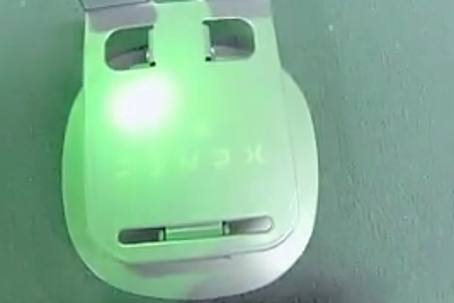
> Could a parallel gripper set to 200 millimetres close around the silver metal phone stand? (Y/N)
Y.
> Camera-to-silver metal phone stand range?
95 millimetres.
